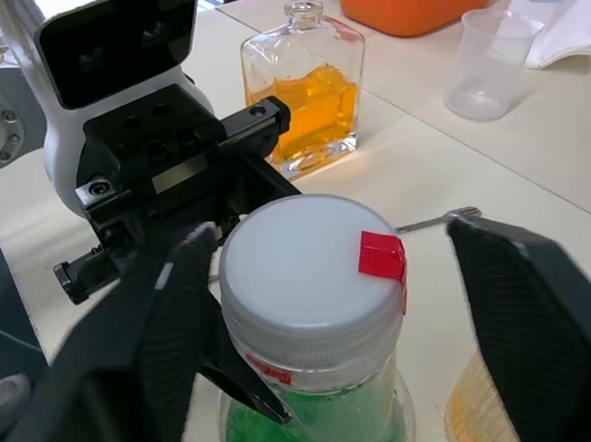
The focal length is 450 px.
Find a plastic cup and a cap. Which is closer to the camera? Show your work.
Plastic cup: pixel (485, 80), depth ~ 44.0 cm
Cap: pixel (313, 259), depth ~ 9.5 cm
Depths: 9.5 < 44.0
Answer: cap
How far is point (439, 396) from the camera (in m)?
0.260
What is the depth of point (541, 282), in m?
0.068
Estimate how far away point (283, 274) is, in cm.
9.2
